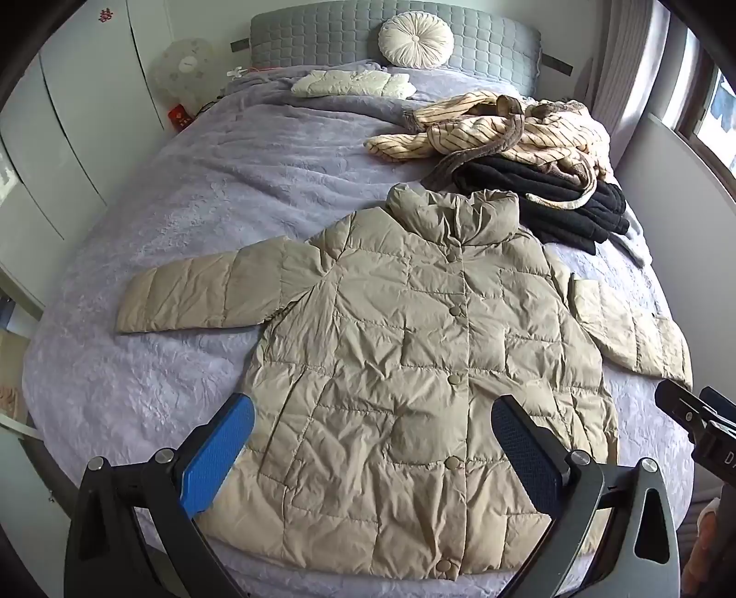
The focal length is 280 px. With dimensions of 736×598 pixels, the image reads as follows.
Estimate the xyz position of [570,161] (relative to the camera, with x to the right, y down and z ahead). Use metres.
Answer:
(0.457, -0.349, 0.455)

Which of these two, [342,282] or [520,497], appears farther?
[342,282]

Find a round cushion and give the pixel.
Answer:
(416,39)

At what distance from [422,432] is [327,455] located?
0.342 feet

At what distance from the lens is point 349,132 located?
0.730 m

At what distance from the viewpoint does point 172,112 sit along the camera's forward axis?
1300 mm

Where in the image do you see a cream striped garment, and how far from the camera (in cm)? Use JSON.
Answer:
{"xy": [497, 123], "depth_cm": 44.7}

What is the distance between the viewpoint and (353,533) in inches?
8.80

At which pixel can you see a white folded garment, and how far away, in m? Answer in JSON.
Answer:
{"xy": [354, 85], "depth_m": 0.786}

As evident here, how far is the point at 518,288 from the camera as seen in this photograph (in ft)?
1.183

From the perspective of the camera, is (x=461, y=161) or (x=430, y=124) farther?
(x=430, y=124)

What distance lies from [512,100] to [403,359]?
701 millimetres

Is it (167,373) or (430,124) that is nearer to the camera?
(167,373)

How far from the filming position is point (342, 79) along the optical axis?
0.812 meters

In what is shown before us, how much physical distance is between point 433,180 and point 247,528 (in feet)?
2.148

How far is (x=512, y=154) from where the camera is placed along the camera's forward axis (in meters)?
0.462

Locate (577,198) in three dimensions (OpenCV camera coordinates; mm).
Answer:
(441, -246, 445)

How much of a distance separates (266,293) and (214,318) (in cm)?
8.8

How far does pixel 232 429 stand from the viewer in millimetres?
92

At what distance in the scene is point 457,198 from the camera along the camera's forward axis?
16.84 inches

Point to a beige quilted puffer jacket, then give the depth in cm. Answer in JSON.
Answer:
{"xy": [414, 368], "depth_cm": 32.8}

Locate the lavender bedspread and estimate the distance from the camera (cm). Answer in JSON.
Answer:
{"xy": [183, 207], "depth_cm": 55.8}
